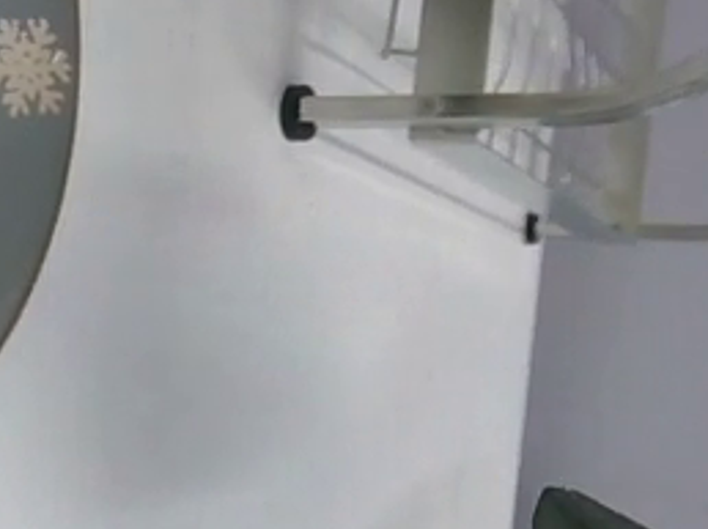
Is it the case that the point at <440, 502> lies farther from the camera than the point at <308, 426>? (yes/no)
yes
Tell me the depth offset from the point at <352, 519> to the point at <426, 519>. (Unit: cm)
by 10.8 cm
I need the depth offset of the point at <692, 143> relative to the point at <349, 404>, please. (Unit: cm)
The point at <692, 143> sits 34.0 cm further back.
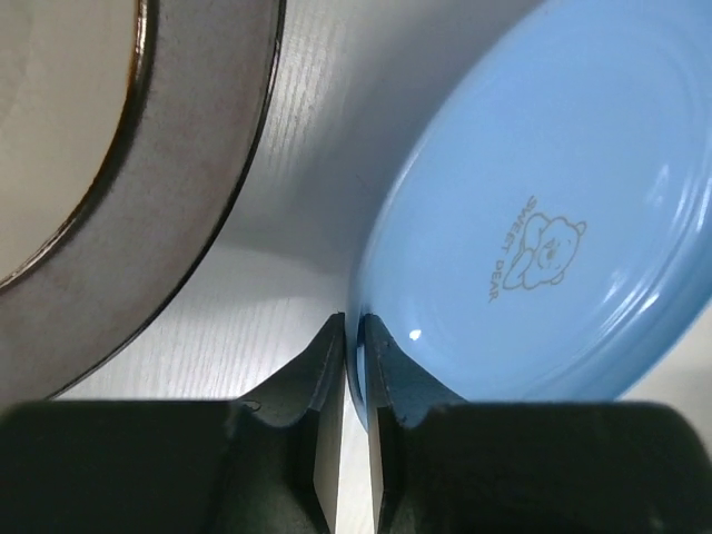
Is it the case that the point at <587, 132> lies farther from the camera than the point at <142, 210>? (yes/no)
yes
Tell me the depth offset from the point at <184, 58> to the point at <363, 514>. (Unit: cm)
by 15.1 cm
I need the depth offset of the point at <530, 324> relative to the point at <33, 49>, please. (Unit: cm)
The point at <530, 324> sits 9.4 cm further back.
